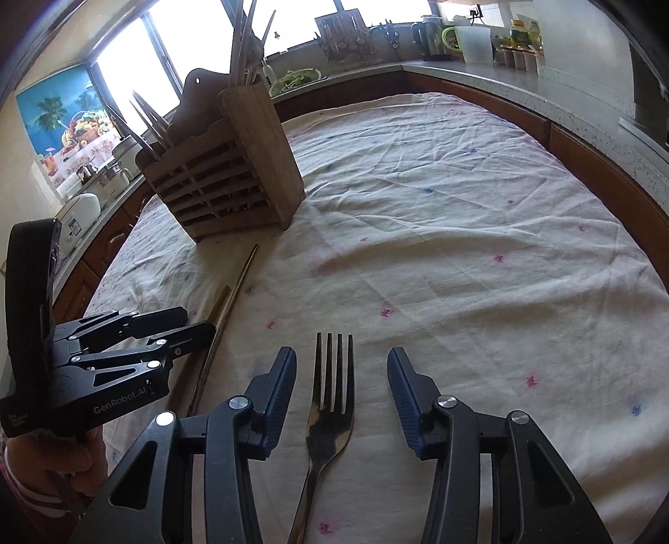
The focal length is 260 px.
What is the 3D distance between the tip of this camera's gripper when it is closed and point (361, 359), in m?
0.01

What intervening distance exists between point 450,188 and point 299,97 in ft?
3.61

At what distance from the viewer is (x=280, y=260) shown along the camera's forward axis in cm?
20.4

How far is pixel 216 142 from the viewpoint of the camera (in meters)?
0.17

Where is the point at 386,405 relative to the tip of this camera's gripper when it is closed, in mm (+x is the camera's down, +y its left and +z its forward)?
(20, -21, -16)

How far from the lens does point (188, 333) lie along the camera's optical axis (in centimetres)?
15.3

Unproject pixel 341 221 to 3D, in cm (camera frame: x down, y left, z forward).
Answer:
(-5.5, -0.1, 21.2)

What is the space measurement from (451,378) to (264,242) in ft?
0.63

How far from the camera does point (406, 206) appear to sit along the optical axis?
0.656 ft

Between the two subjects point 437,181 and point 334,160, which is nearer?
point 437,181

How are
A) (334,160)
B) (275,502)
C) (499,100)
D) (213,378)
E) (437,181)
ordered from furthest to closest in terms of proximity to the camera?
1. (499,100)
2. (334,160)
3. (437,181)
4. (213,378)
5. (275,502)

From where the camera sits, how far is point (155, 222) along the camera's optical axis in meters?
0.42

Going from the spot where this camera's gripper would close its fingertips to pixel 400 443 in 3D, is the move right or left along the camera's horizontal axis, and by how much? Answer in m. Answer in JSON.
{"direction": "right", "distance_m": 0.026}

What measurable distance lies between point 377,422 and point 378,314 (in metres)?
0.06

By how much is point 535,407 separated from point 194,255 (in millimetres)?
325

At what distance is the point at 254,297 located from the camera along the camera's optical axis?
0.19 m

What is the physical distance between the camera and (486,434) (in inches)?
2.48

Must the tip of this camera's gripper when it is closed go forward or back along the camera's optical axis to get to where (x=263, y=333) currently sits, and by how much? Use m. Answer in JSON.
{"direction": "forward", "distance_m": 0.034}

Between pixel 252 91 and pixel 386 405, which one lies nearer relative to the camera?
pixel 386 405

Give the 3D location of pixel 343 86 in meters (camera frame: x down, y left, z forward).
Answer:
(-0.894, -0.014, 0.896)

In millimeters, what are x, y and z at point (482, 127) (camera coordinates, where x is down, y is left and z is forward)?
(-220, -197, 265)

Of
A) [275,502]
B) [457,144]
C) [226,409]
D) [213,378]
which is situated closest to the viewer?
[226,409]

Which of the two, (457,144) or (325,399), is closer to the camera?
(325,399)

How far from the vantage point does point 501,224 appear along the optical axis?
0.16 m

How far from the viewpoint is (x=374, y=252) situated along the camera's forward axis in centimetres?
17.8

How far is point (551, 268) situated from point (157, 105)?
8.223ft

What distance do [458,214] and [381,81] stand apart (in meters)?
1.11
